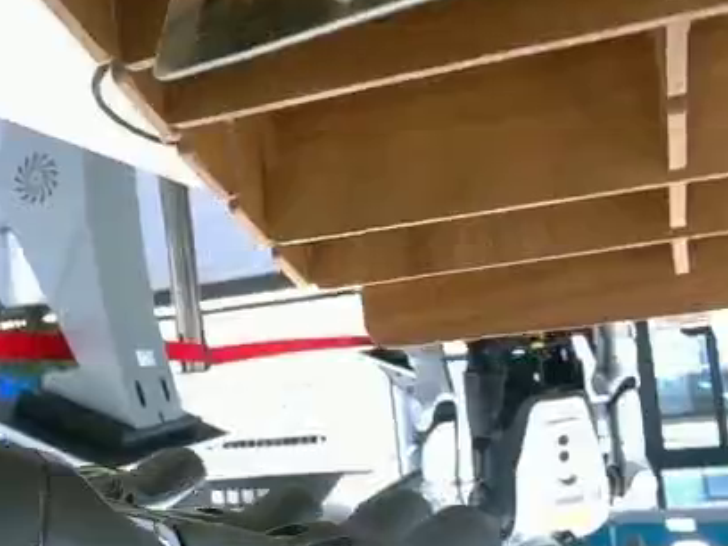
1. distance from camera to the surface at (616, 391)?
7 feet
2. What's the camera's distance to the surface at (568, 523)?
6 feet
3. Please report the distance between the lens and the surface at (611, 438).
7 feet
